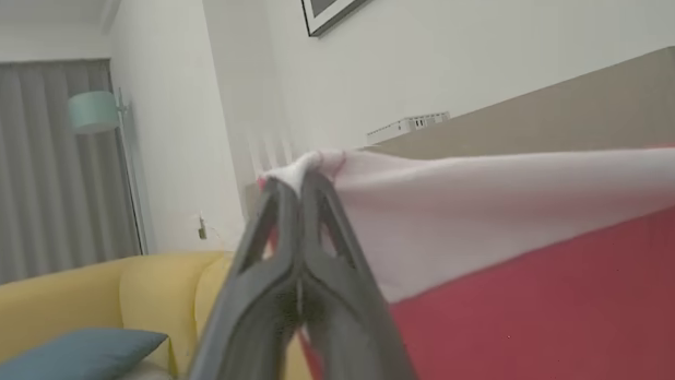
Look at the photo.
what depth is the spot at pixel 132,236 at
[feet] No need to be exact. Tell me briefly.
Roughly 12 ft from the viewpoint.
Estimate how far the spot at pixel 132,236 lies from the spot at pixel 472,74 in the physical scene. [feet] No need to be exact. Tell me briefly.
It's about 10 ft.
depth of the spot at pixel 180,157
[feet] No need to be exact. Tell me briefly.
8 ft, roughly.
